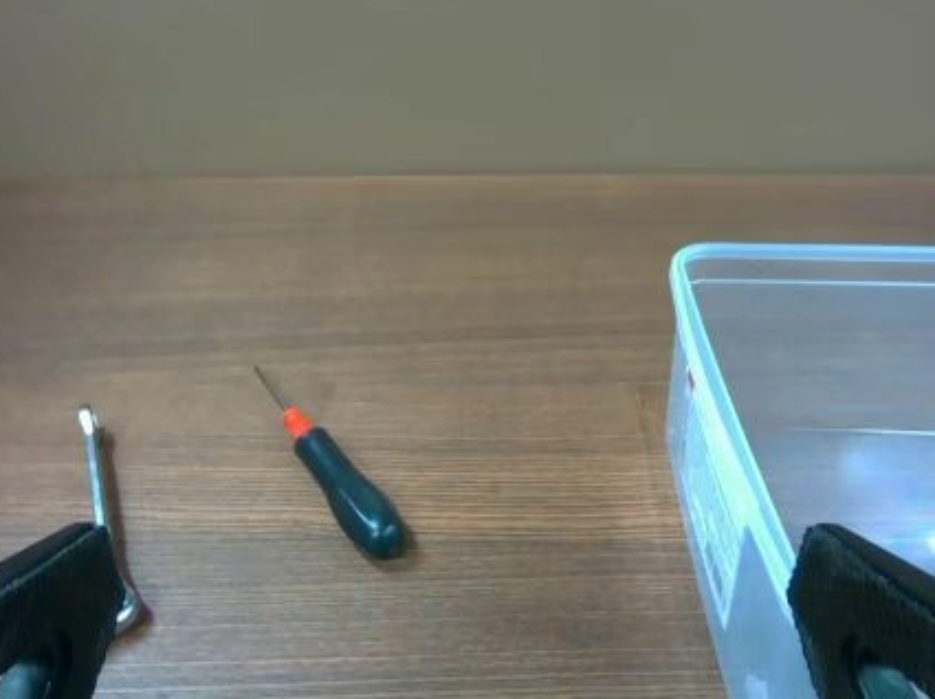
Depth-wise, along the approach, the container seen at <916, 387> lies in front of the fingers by 8.3 in.
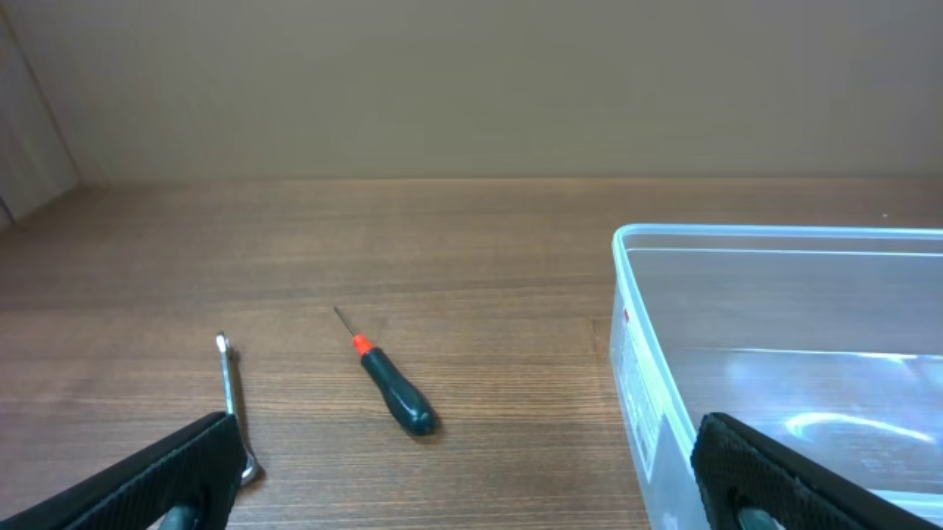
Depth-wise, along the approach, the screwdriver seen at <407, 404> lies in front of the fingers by 6.2 in.
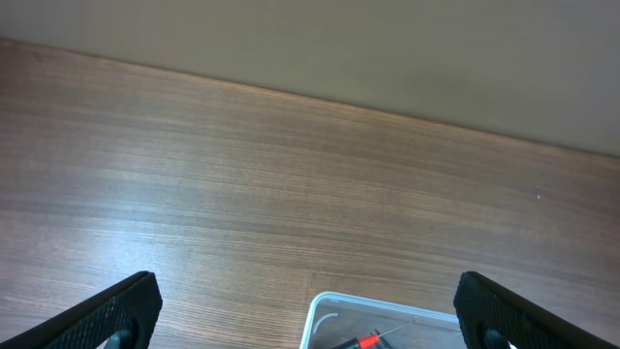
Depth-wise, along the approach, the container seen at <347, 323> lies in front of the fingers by 8.2 in.
